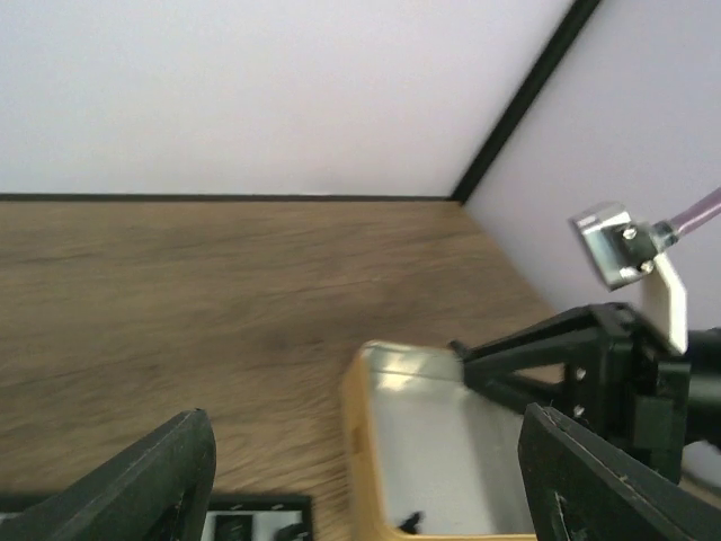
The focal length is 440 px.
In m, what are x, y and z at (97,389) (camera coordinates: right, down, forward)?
(-0.223, 0.096, 0.364)

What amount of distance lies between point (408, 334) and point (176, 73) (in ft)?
1.318

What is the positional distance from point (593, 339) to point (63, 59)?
514 millimetres

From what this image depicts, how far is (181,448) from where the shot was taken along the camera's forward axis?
7.9 cm

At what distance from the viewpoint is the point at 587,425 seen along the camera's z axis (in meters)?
0.228

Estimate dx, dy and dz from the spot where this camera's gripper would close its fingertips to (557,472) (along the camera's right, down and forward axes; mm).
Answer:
(33, 1, -17)

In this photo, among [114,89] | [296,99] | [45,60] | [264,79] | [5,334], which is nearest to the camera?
[5,334]

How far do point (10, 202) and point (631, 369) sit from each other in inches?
22.69

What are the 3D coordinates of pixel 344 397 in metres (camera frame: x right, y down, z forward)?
(-0.021, 0.125, 0.448)

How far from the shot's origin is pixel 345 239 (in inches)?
25.31

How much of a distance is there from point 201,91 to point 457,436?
0.484 metres

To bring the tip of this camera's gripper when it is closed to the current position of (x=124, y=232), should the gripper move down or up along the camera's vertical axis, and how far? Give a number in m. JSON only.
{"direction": "up", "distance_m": 0.081}

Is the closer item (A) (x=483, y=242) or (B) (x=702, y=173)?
(B) (x=702, y=173)

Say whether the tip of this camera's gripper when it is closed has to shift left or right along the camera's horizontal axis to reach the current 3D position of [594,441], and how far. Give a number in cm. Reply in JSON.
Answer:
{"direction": "right", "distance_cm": 3.8}

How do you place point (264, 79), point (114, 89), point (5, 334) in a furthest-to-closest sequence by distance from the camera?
1. point (264, 79)
2. point (114, 89)
3. point (5, 334)

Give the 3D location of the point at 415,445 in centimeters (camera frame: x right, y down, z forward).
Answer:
(5.0, 17.2, 44.3)

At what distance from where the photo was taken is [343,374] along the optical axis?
47.1cm

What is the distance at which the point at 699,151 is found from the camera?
59.9 cm

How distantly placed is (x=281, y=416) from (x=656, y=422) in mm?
308

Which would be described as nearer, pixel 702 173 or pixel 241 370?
pixel 241 370

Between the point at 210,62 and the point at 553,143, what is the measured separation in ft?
1.868

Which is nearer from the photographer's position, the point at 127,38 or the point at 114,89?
the point at 127,38

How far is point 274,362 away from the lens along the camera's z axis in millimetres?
450

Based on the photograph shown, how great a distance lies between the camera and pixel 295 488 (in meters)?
0.370

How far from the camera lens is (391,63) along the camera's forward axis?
609 mm

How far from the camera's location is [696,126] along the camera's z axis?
59.9 centimetres

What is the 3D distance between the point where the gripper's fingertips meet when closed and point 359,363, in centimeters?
33.3
